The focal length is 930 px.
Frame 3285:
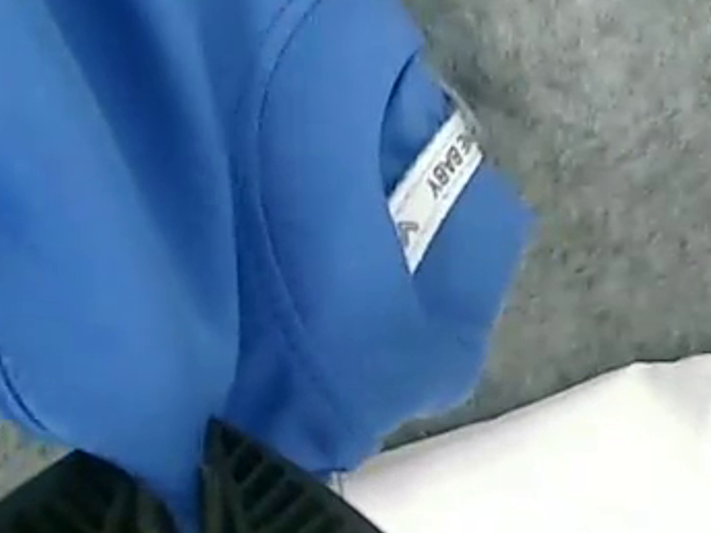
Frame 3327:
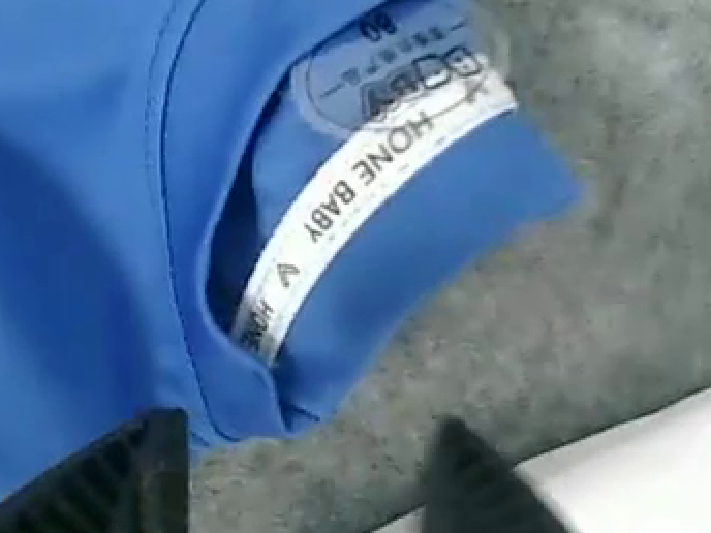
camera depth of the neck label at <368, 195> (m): 0.155
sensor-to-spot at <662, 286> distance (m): 0.205
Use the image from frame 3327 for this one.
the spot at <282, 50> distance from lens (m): 0.155
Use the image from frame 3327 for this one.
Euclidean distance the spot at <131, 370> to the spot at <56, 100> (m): 0.056
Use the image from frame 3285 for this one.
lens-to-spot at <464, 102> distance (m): 0.241
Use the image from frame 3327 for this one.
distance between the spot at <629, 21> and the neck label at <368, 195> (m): 0.065
